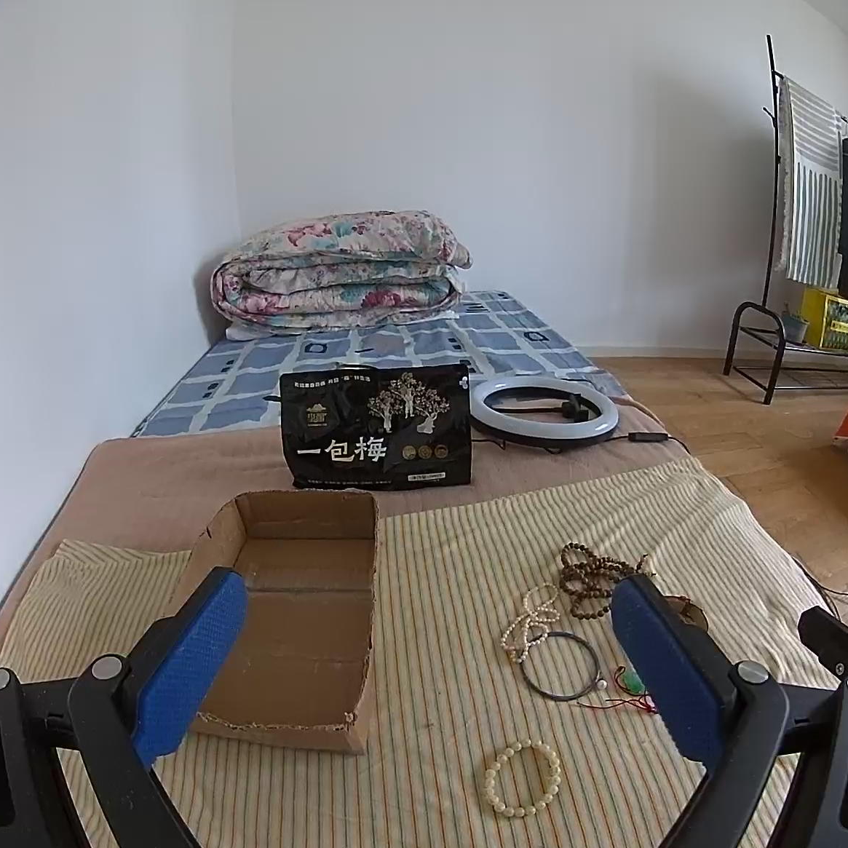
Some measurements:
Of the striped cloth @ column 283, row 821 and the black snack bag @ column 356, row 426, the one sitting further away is the black snack bag.
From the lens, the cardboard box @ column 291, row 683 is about 33 cm away.
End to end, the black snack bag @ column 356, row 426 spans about 24 cm.
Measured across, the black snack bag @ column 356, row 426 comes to 15 cm.
